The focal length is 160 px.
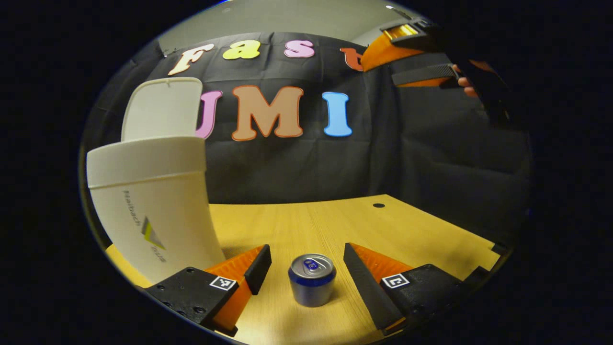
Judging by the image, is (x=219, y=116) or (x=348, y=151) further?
(x=348, y=151)

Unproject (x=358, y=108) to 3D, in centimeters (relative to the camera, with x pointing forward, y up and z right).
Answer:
(71.4, 40.4, 28.1)

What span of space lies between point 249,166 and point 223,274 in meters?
0.639

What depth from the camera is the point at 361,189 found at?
789 millimetres

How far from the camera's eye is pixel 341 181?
0.770 meters

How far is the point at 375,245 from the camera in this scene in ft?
1.029

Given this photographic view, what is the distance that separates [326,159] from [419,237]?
1.860 ft

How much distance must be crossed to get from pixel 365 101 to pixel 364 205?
0.615m

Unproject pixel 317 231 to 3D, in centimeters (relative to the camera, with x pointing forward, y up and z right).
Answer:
(41.9, -19.2, 3.3)

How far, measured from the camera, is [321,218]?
0.506 m

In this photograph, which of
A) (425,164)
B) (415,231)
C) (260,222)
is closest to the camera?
(415,231)

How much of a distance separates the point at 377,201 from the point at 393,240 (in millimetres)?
330

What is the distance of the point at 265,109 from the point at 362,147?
1.731 feet

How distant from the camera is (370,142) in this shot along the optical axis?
0.725 metres

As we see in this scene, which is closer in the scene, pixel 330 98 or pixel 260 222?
pixel 260 222

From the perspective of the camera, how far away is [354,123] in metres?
0.724

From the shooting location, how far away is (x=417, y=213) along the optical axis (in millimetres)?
453

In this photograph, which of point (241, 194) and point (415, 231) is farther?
point (241, 194)

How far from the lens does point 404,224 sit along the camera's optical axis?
0.391 m

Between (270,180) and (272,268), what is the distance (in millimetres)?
502

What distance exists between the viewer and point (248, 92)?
1.894 ft

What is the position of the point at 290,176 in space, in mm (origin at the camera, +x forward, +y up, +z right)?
(725, -12, -77)

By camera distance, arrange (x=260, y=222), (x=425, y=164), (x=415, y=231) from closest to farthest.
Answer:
(x=415, y=231) < (x=260, y=222) < (x=425, y=164)
